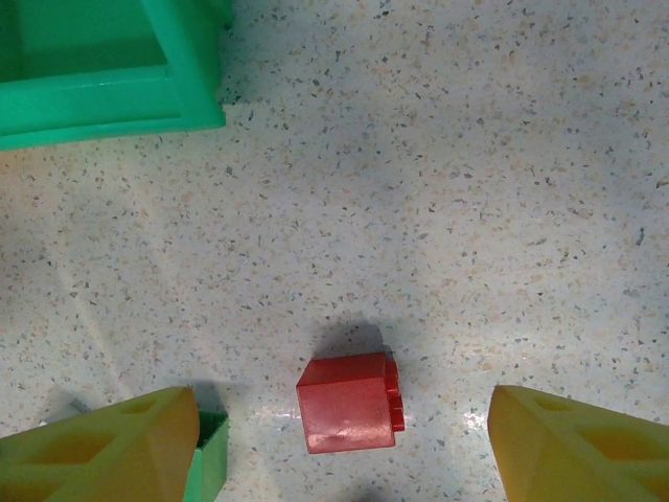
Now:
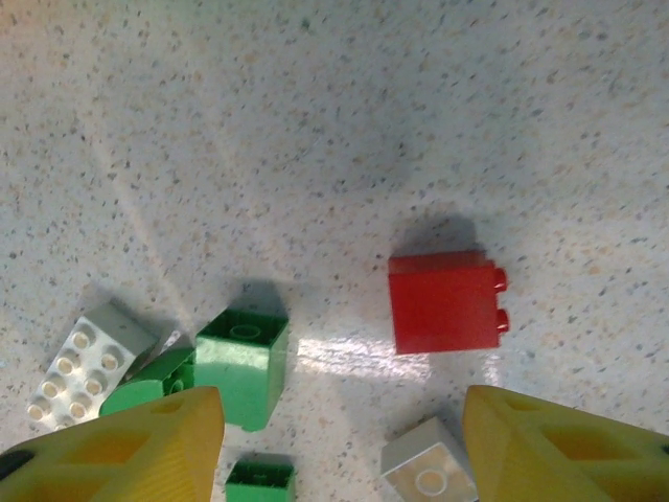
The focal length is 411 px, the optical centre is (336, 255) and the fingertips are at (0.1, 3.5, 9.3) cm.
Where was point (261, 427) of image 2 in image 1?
out of view
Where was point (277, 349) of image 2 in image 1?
[212, 449]
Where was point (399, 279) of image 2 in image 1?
[306, 389]
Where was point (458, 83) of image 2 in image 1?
[356, 214]
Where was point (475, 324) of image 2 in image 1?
[373, 427]
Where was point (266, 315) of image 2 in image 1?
[208, 412]
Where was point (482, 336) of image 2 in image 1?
[381, 437]
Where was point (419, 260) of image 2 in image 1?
[334, 364]
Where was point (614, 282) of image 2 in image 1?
[505, 377]
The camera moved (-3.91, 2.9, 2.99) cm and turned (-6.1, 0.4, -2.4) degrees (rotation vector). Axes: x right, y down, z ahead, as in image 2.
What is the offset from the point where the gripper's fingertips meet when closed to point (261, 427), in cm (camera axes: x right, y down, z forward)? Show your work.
Match in image 1: out of view, so can't triangulate
Depth by eye ≈ 16.9 cm
Right of the camera = (x - centre x) · depth / focal length = (261 - 336) · 16.9 / 411 = -3.1 cm
Down from the camera = (y - centre y) · depth / focal length = (427 - 255) · 16.9 / 411 = 7.1 cm
From the fingertips = (right, down, depth) - fingertips = (-3.1, 7.1, 16.9) - (0.1, 3.5, 9.3) = (-3.2, 3.6, 7.6) cm
If I closed now, would that point be between the fingertips? no
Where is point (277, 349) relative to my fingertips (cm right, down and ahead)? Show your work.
Match in image 1: (212, 449)
Lens distortion: small
Without the rotation = (212, 449) rotated by (6.1, -0.4, 2.4) degrees = (207, 393)
Parallax in x = 207 - 277 = -70 px
Pixels from centre = 207 - 336 = -129 px
Depth = (focal length · move right - pixels from centre · move ahead) / parallax = (411 · (-3.91) - (-129) · 2.99) / (-70) = (-1607.01 - (-385.71)) / (-70) = -1221.3 / (-70) = 17.4 cm
Right of the camera = (x - centre x) · depth / focal length = (277 - 336) · 17.4 / 411 = -2.5 cm
Down from the camera = (y - centre y) · depth / focal length = (349 - 255) · 17.4 / 411 = 4.0 cm
From the fingertips = (right, down, depth) - fingertips = (-2.5, 4.0, 17.4) - (0.1, 3.5, 9.3) = (-2.6, 0.5, 8.1) cm
If I closed now, would that point be between the fingertips? no
